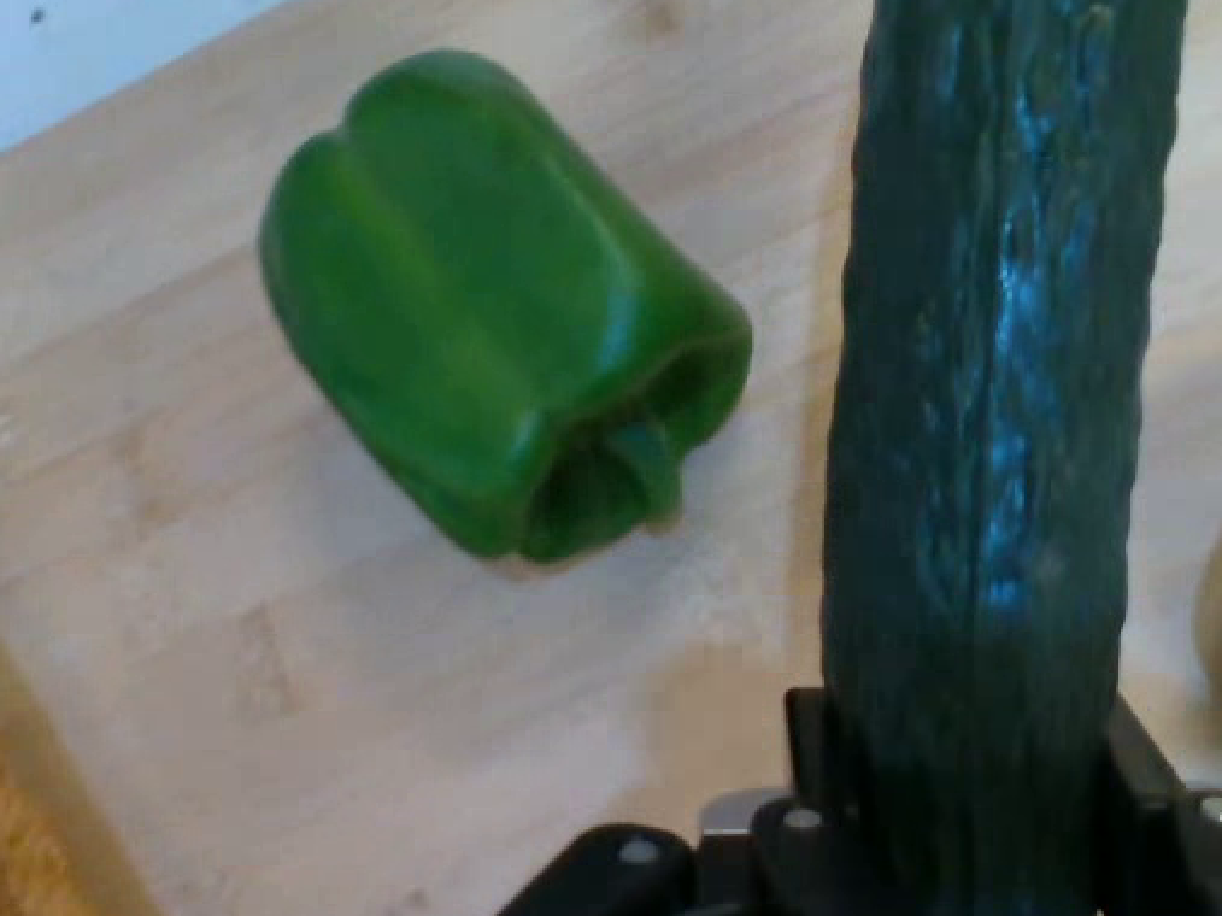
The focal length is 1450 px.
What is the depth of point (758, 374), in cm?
28.6
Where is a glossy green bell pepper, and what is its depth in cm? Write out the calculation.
Location: (507, 338)
Opposite edges: (316, 138), (675, 505)
Size in the image = √((675 - 316)² + (505 - 138)²) = 513 px
Real size ≈ 9.3 cm
Distance from the camera = focal length · real size / size in the image = 1450 · 9.3 / 513 = 26.3 cm
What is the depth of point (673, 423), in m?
0.278
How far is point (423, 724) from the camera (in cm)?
29.6
